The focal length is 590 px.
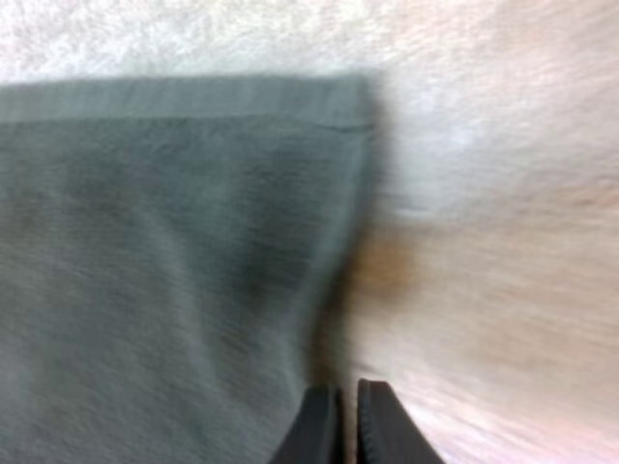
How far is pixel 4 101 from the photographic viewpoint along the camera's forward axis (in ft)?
0.739

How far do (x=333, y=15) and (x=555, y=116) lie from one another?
71 millimetres

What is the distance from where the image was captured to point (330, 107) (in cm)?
18.2

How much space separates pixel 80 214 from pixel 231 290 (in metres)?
0.064

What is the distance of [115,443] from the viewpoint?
230 millimetres

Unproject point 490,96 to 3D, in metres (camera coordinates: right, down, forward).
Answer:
(0.048, -0.040, 0.165)

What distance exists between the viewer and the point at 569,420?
17.1 cm

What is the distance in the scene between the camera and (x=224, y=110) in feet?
0.638

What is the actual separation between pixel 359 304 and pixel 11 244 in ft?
0.463

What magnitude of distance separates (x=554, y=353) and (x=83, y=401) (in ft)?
0.569

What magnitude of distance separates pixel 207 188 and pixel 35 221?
75 mm

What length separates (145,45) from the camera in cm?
20.1

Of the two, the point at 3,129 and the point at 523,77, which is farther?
the point at 3,129

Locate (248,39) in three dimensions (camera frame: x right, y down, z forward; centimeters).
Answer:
(-2.2, -6.4, 18.8)

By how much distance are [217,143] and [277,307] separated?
0.194ft

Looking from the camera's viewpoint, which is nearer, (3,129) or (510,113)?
(510,113)

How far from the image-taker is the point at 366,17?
0.570 feet

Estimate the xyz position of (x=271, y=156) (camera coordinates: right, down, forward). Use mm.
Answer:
(-15, -28, 191)

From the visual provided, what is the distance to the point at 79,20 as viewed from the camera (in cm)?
20.9

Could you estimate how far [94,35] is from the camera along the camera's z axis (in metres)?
0.207
